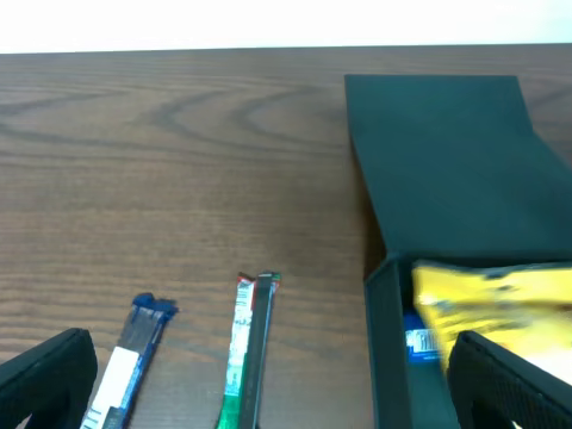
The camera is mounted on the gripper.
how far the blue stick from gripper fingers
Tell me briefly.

About 25.5 cm straight-line.

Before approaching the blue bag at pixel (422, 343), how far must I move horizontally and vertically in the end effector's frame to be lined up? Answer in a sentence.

Shift 11.8 cm to the right and 14.6 cm down.

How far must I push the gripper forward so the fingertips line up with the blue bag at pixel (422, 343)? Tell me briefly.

Looks like 15.1 cm.

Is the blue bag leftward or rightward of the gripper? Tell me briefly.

Hmm, right.

